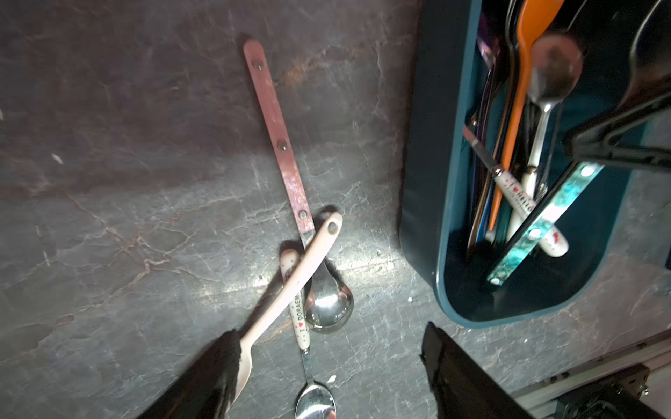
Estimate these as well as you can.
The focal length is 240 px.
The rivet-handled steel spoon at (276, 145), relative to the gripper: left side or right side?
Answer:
left
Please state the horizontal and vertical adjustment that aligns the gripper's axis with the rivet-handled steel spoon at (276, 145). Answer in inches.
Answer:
left by 1.4 in / up by 2.1 in
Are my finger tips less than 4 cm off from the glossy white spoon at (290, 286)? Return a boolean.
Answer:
false
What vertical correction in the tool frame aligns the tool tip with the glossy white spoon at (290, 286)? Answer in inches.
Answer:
down by 1.4 in
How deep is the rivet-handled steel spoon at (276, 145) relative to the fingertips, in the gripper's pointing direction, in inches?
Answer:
3.5 in
